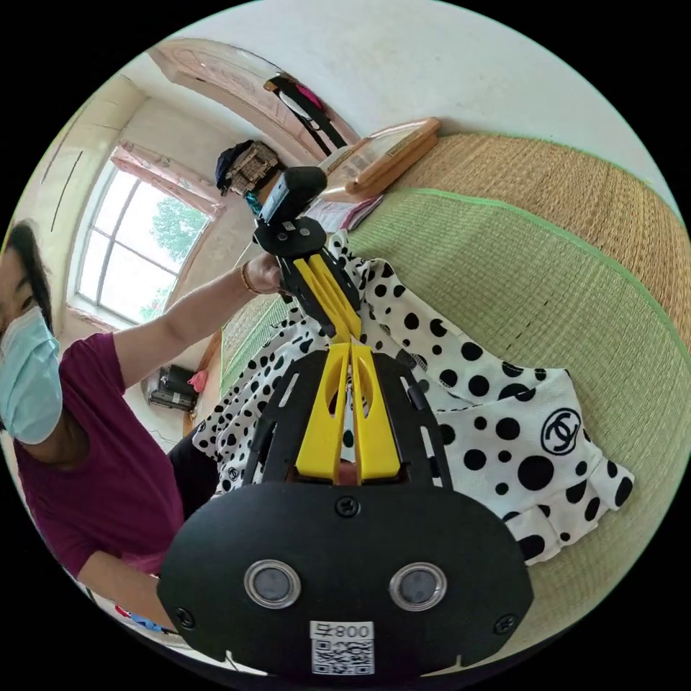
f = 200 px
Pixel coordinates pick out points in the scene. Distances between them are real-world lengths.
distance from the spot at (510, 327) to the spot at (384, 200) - 13.6 inches
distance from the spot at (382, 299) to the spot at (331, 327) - 3.5 inches
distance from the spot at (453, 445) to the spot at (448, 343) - 3.5 inches
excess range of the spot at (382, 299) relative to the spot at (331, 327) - 2.0 inches
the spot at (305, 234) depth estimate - 7.9 inches
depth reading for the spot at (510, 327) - 5.6 inches
